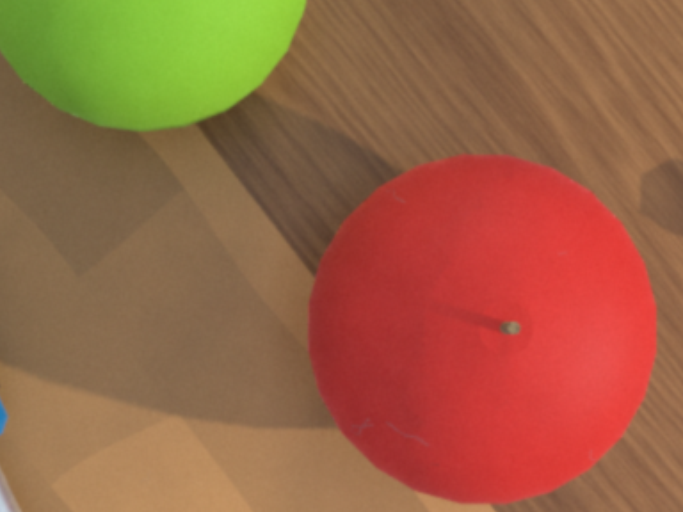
- Work out how far the point at [2, 47] is from the camera's viewpoint. (in inches)
- Around 15.4 inches
- Could you check if the point at [395, 192] is closer to the camera than 20 inches? (yes/no)
- Yes
- How much is the distance from the point at [139, 111] to the point at [321, 180]? (in inches)
- Around 2.6 inches
- From where this photo was taken, how far away is the point at [397, 260]? (in inches)
- Around 14.7 inches
- How far off is the point at [642, 319] from whoever took this picture? (in inches)
- Around 15.1 inches
- Find which of the point at [361, 301] and the point at [321, 180] lies farther from the camera.
- The point at [321, 180]
- I'd like the distance from the camera to the point at [139, 111]. (in inches)
- Around 15.2 inches
- Give an estimate of the distance between the point at [361, 301] and the point at [395, 192]. (in inches)
- Around 1.0 inches
